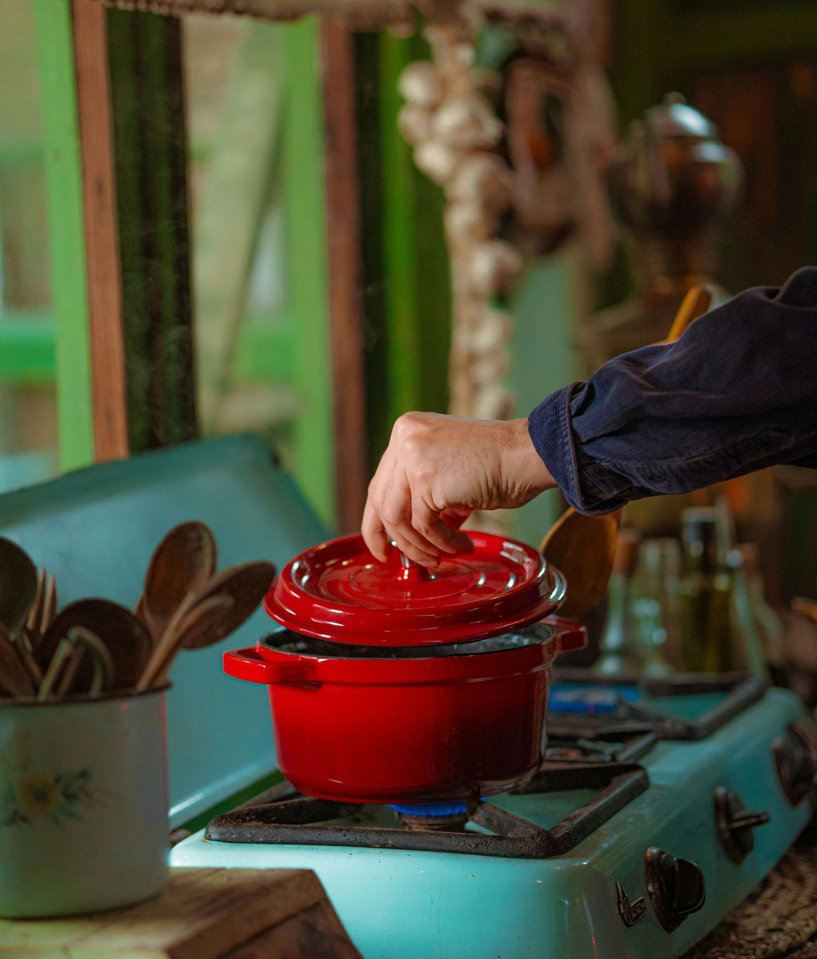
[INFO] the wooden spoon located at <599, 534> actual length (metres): 0.30
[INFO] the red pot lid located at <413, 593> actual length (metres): 0.22
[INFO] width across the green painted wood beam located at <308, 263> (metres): 0.05
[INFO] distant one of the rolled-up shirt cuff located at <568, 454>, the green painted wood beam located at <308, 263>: green painted wood beam
